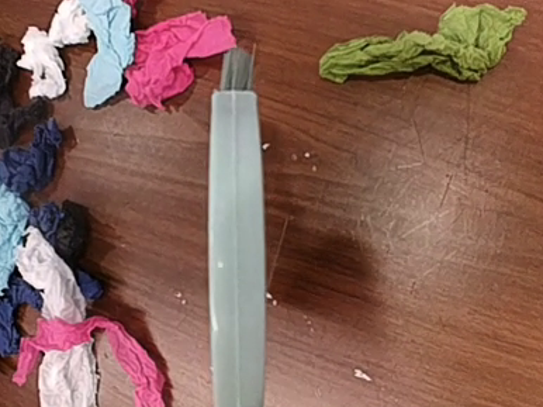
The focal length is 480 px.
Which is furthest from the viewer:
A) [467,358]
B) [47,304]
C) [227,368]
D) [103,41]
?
[103,41]

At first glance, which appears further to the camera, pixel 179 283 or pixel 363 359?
pixel 179 283

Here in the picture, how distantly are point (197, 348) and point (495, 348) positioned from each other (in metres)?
0.152

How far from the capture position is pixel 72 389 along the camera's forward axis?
0.245 m

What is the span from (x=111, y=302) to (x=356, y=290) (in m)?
0.135

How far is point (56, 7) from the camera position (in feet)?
0.941

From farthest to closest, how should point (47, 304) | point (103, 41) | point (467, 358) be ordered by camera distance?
point (103, 41) > point (47, 304) > point (467, 358)

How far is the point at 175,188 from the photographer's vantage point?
25.3 cm

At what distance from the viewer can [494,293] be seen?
0.694ft

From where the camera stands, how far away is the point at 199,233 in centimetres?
24.8

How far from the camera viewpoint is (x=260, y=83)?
0.813 ft

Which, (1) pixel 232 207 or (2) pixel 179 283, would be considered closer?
(1) pixel 232 207

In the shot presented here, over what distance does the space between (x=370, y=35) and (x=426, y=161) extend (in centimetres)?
7.1

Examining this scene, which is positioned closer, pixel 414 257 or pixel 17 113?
pixel 414 257

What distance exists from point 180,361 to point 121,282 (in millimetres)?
55

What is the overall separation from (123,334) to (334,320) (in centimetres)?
11.0

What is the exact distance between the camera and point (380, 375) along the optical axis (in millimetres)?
220

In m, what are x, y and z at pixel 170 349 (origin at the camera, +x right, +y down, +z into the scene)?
(-0.053, 0.079, 0.245)

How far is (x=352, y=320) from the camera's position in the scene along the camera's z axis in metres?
0.226

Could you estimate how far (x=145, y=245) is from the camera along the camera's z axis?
25.4 centimetres

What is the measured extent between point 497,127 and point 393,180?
6.0 cm

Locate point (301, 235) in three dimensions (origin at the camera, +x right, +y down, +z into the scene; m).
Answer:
(0.015, 0.016, 0.235)

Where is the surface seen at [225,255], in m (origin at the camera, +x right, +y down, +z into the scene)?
(-0.008, 0.009, 0.083)
